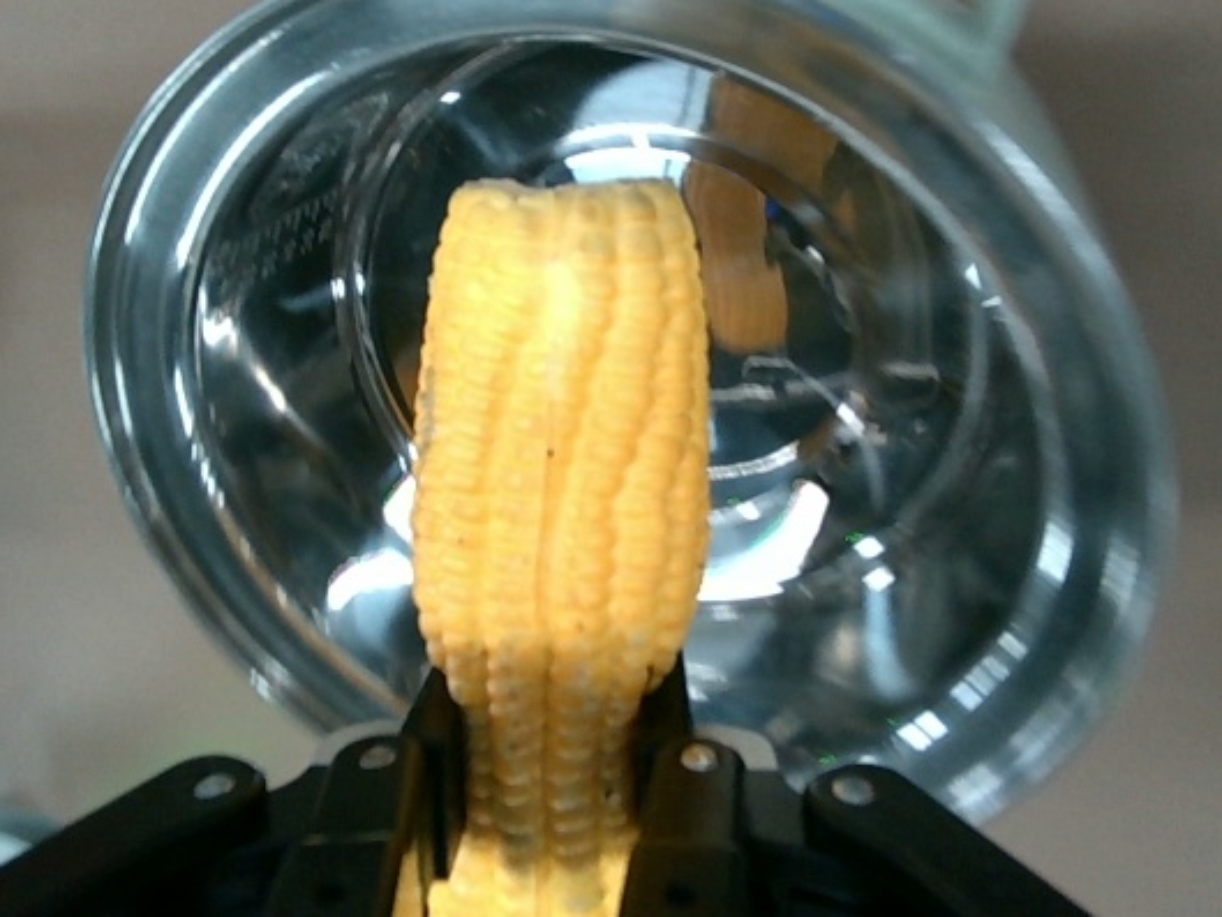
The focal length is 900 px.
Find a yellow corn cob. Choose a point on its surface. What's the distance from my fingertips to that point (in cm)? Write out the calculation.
Where the fingertips would meet: at (566, 691), depth ≈ 16.4 cm
Yellow corn cob: at (560, 407), depth ≈ 12.0 cm
Forward = object depth - fingertip depth = 12.0 - 16.4 = -4.4 cm
Right of the fingertips ≈ 0.2 cm
Down from the fingertips ≈ -5.4 cm
Distance = √(forward² + right² + down²) = √((-4.4)² + 0.2² + (-5.4)²) = 7.0 cm
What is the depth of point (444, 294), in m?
0.127
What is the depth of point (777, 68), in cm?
14.8
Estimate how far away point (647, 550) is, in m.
0.122
